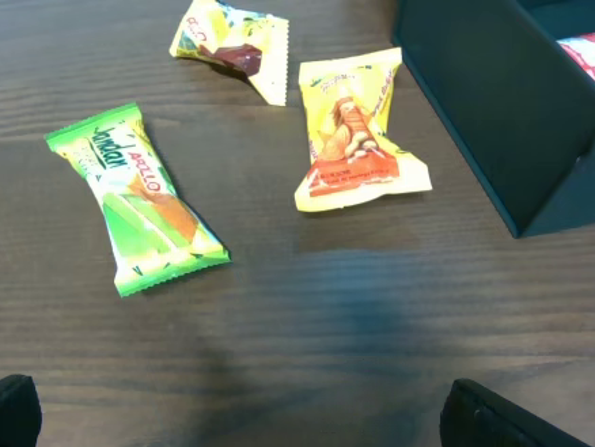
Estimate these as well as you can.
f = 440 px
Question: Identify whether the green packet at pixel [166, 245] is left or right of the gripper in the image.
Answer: left

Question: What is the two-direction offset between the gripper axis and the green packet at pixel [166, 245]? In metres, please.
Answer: left: 0.033, down: 0.021

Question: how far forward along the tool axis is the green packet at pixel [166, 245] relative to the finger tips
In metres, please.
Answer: 0.120

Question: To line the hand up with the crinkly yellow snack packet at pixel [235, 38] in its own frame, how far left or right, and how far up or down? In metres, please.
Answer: left: 0.001, up: 0.067

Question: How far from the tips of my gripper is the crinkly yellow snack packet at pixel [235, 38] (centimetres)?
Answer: 25.8

